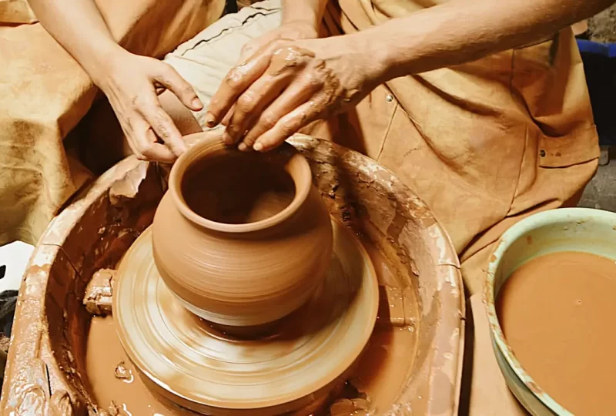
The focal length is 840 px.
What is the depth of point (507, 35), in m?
0.838
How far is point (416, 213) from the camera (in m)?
0.913
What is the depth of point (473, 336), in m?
0.876
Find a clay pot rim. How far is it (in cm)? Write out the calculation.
Location: (241, 227)
Opposite edges: (169, 182), (309, 190)
Size in the image = sqrt((309 - 169)^2 + (190 - 182)^2) = 140 px
Real size ≈ 13.0 cm
Distance = focal length * real size / size in the image = 840 * 13.0 / 140 = 78.0 cm
